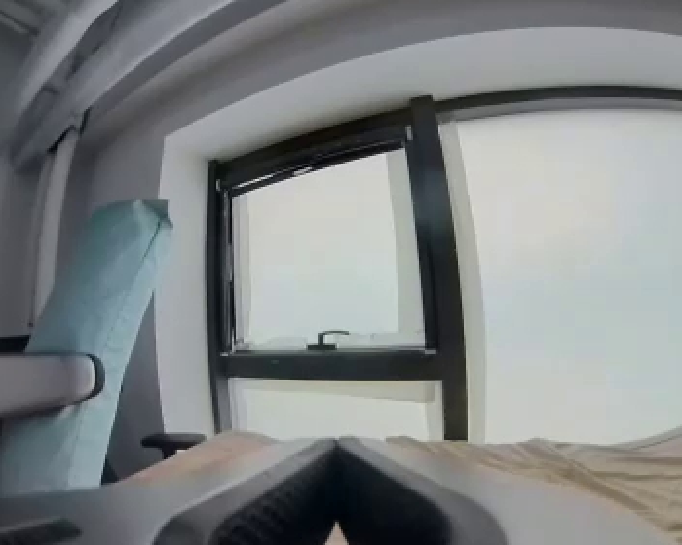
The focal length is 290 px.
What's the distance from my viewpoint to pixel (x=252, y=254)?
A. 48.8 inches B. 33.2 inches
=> A
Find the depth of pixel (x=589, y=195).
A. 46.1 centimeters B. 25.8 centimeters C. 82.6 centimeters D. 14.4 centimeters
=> C
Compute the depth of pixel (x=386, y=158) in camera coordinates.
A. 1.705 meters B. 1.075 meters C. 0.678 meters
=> B
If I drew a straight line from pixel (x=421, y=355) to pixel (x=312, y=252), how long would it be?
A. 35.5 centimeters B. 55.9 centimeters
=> B
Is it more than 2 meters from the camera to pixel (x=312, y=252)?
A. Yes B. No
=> B
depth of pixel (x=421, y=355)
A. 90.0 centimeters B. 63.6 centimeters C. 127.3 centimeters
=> A
